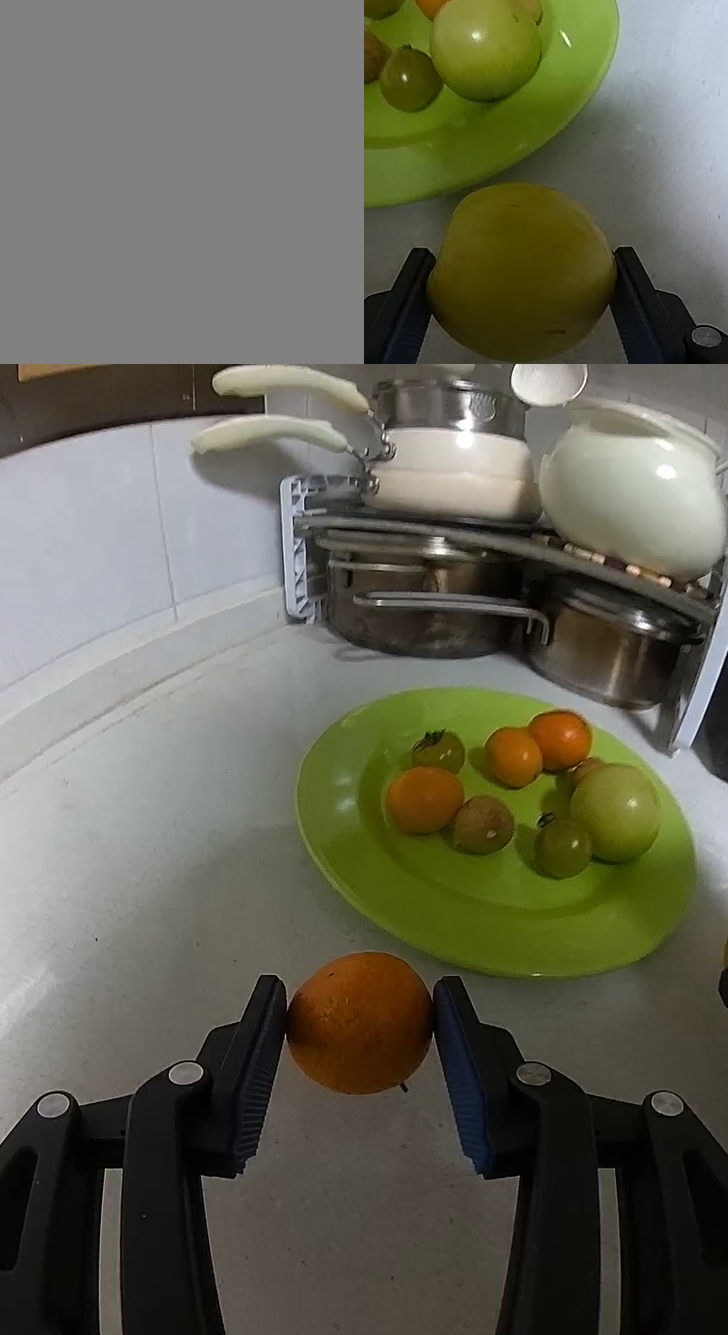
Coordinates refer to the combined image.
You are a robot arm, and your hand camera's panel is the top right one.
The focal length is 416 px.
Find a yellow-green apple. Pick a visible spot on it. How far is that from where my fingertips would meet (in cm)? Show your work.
Where the fingertips would meet: at (525, 257), depth ≈ 12.9 cm
Yellow-green apple: at (520, 271), depth ≈ 8.8 cm
Ahead = object depth - fingertip depth = 8.8 - 12.9 = -4.1 cm
Right of the fingertips ≈ -0.1 cm
Down from the fingertips ≈ -0.8 cm
Total distance = √(ahead² + right² + down²) = √((-4.1)² + (-0.1)² + (-0.8)²) = 4.2 cm
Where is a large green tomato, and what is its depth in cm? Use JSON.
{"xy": [487, 45], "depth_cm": 16.4}
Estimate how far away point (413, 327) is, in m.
0.09
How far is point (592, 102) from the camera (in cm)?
19.1
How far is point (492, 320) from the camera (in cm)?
8.8
